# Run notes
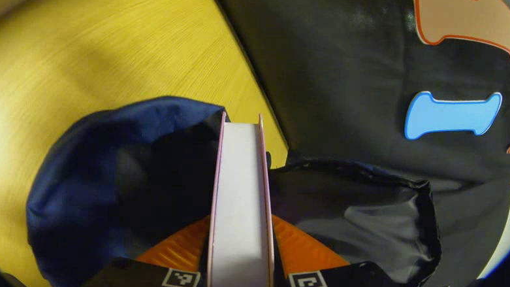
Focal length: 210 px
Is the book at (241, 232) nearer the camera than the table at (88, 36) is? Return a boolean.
true
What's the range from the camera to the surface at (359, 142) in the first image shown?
It's about 0.50 metres away.
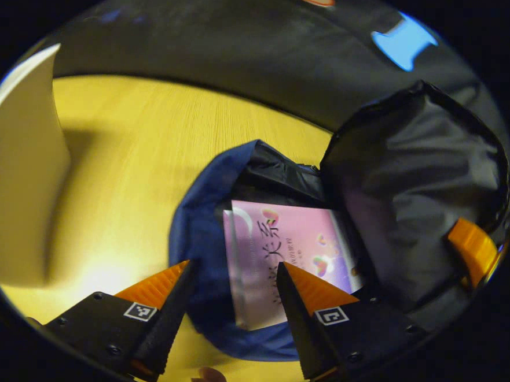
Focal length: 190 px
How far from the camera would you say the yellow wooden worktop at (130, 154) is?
Looks like 0.23 metres.
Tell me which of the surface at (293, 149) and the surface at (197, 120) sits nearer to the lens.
the surface at (197, 120)
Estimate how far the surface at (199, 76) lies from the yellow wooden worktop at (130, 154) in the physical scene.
Roughly 0.21 metres in a straight line.
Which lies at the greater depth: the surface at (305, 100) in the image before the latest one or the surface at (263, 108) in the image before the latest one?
the surface at (263, 108) in the image before the latest one
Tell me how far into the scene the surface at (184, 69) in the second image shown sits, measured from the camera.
Around 0.26 metres.
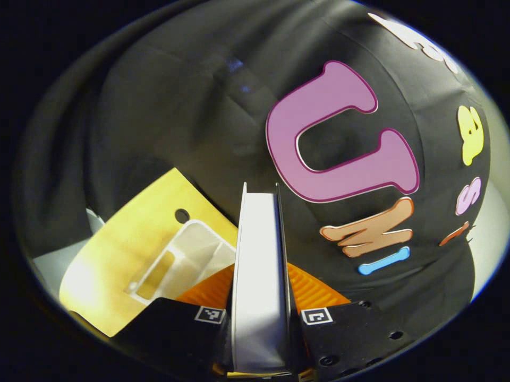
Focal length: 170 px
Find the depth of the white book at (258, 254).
The camera is 0.12 metres from the white book at (258, 254).
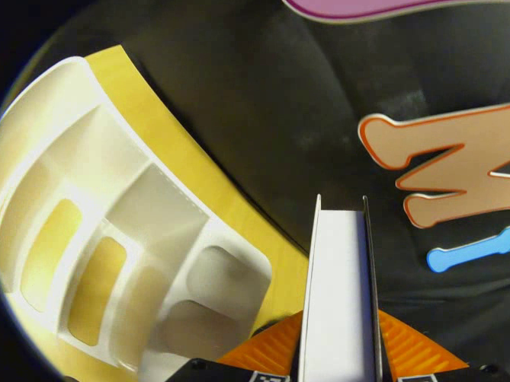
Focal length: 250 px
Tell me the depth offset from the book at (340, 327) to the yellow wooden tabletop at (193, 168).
My estimate is 0.35 metres.
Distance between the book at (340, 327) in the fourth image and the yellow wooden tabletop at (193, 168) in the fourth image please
It comes to 0.40 metres.
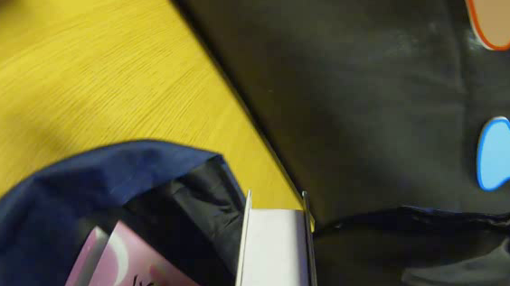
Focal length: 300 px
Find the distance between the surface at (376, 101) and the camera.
Around 0.32 metres.
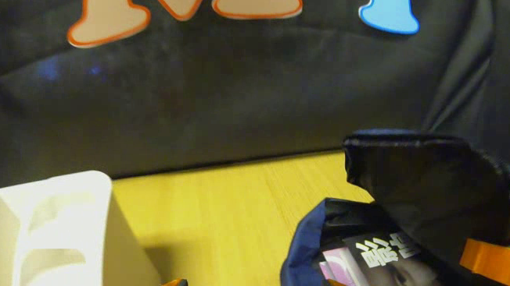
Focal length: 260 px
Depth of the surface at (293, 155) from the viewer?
It's about 0.54 metres away.
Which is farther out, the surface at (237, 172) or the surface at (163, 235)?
Probably the surface at (237, 172).
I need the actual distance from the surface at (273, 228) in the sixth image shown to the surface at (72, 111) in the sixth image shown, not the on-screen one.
About 0.39 metres, straight-line.
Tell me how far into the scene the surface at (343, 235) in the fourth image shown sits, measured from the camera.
Looks like 0.14 metres.
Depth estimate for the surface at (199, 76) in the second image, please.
That's 0.28 metres.
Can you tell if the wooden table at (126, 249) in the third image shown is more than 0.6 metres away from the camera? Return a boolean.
false
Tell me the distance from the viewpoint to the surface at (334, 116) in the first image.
Estimated at 0.44 metres.
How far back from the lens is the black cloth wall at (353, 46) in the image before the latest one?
About 0.28 metres from the camera.
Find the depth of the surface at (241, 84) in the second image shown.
Looks like 0.31 metres.
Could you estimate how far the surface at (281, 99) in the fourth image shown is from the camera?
Roughly 0.28 metres.
